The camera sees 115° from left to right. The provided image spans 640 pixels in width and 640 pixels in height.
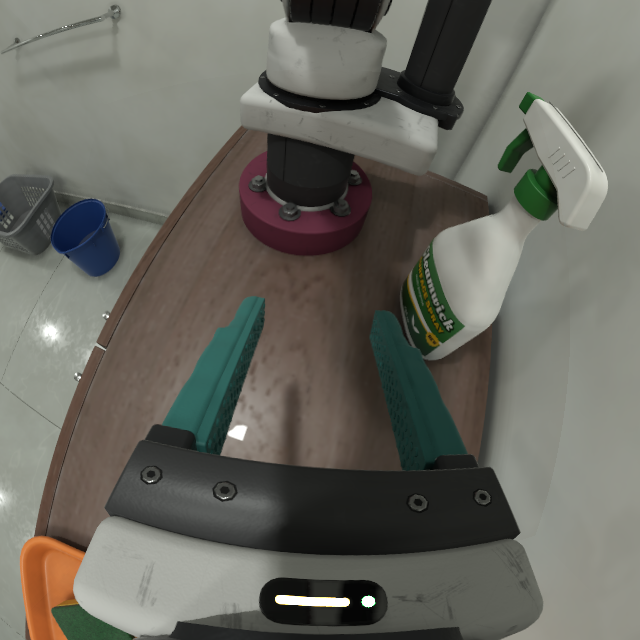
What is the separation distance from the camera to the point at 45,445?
34.62 inches

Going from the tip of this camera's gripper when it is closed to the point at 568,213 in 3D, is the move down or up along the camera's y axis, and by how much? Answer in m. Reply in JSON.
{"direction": "up", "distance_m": 0.061}

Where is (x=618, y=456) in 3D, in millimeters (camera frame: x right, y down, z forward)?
(212, 97, 140)

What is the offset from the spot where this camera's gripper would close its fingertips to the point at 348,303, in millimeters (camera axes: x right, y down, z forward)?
(33, -18, 196)

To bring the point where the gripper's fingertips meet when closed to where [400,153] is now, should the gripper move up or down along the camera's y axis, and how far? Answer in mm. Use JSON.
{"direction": "up", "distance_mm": 140}

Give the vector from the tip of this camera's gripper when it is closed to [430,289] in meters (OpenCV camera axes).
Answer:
(0.106, -0.028, 0.122)

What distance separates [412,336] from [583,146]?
0.832ft

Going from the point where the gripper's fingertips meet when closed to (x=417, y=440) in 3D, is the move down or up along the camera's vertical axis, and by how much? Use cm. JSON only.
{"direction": "down", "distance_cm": 3.6}

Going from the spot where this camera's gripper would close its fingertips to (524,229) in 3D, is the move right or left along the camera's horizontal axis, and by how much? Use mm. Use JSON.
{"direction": "right", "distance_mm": 146}

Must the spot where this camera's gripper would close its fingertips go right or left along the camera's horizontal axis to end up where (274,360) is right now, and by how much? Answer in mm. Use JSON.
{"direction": "left", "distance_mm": 47}

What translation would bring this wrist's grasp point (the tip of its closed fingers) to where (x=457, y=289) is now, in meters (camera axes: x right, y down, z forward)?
(0.117, -0.025, 0.083)

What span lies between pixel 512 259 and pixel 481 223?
3.7 centimetres

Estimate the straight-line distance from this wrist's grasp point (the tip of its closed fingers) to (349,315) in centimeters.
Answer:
19.3

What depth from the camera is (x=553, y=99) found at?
0.992 ft

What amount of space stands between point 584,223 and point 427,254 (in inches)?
6.53

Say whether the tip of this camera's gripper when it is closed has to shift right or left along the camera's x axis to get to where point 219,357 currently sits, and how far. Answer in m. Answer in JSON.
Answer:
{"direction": "left", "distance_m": 0.035}

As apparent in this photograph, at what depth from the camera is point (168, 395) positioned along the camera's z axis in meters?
0.296

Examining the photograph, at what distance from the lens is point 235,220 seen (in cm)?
39.3

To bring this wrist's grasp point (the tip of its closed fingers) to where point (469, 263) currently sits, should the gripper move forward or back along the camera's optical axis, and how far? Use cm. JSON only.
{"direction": "forward", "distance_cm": 6.9}

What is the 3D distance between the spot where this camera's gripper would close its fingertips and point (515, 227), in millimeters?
156
